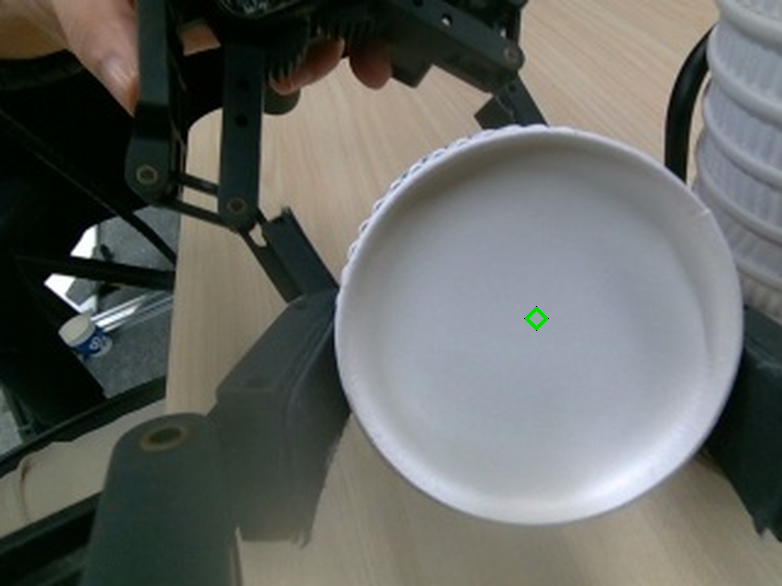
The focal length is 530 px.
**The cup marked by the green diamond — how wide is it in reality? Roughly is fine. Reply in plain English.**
I'd estimate 2 inches.

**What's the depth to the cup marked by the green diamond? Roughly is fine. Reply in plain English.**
Maybe 3 inches.

